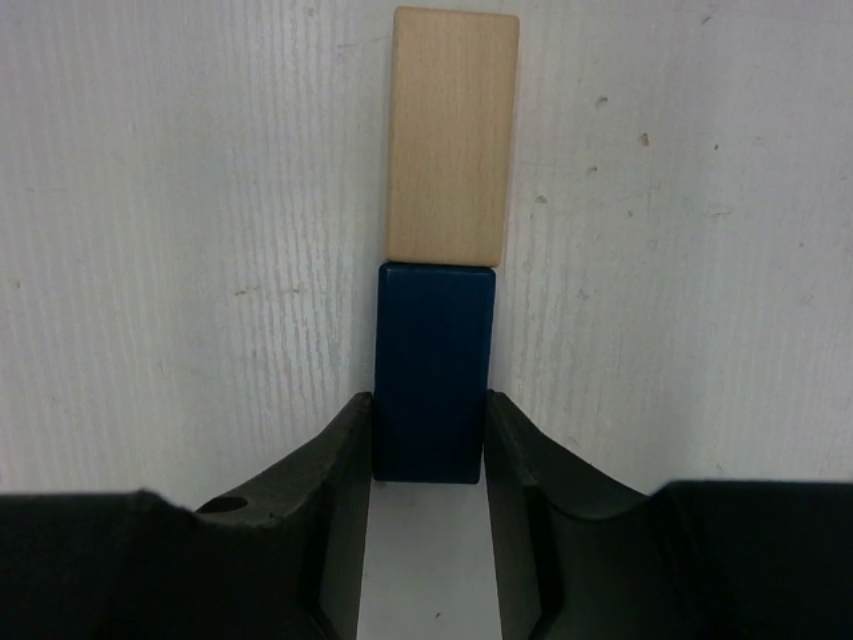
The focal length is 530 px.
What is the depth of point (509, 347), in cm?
15.0
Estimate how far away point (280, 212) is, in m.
0.140
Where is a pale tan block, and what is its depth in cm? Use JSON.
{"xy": [451, 135], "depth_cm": 12.9}
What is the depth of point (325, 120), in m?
0.136
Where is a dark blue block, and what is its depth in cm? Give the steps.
Pixel: (429, 387)
Endpoints: (427, 482), (437, 266)
Span in the image = √((437 − 427)² + (482 − 266)²) = 216 px
Real span ≈ 5.7 cm
Distance from the camera = focal length × real span ÷ span in the image = 530 × 5.7 ÷ 216 = 14.0 cm
